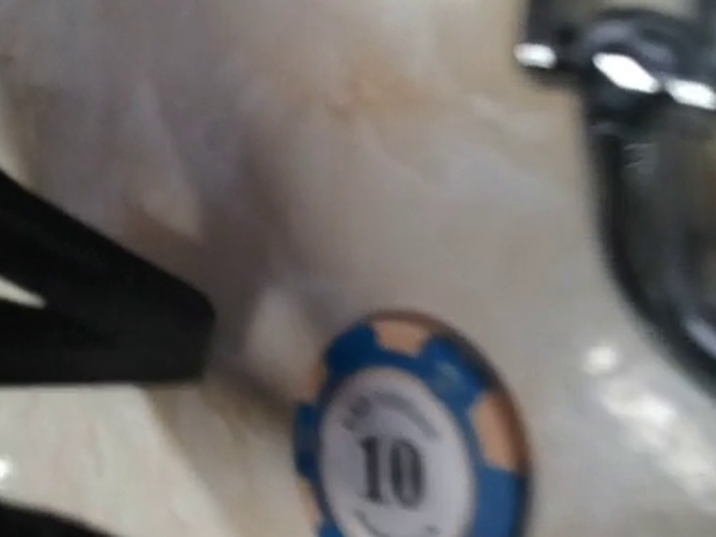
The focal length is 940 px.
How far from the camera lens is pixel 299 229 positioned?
0.14 metres

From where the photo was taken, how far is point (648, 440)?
100mm

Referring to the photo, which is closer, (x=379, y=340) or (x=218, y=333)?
(x=379, y=340)

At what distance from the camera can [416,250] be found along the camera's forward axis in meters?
0.12

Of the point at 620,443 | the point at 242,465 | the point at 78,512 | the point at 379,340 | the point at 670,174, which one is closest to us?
the point at 670,174

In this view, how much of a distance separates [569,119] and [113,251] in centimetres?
6.8

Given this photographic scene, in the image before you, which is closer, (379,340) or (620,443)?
(620,443)

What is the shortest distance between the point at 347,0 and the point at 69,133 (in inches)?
3.31

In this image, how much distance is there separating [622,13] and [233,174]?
0.297 ft

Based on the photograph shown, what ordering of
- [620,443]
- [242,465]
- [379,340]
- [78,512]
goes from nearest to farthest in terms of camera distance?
[620,443] < [379,340] < [242,465] < [78,512]

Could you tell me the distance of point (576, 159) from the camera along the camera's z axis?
0.345ft

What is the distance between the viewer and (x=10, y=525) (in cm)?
10.2

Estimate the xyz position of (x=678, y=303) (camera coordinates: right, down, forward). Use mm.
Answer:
(29, 3, 82)

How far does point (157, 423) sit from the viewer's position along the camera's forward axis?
6.70 inches

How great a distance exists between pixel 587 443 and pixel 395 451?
0.097ft

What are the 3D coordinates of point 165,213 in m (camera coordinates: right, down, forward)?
(-0.034, -0.010, 0.165)

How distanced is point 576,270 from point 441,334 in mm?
22

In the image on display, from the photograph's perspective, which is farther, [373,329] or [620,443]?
[373,329]

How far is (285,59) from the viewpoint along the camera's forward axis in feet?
0.46

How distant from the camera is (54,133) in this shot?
0.20 meters

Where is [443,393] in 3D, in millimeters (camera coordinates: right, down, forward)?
(11, 16, 119)

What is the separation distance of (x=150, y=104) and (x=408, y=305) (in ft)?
0.23

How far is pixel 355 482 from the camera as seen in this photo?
131 mm
